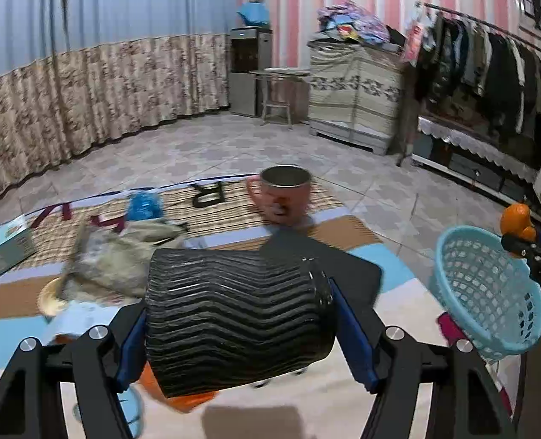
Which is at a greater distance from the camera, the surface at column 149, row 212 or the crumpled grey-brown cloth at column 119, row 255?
The surface at column 149, row 212
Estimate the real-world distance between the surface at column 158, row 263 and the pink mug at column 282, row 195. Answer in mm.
269 mm
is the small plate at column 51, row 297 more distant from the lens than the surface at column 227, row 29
No
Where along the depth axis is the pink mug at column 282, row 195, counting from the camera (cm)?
35.5 cm
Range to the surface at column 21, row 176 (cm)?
140.7 cm
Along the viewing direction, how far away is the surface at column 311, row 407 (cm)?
18.2 cm
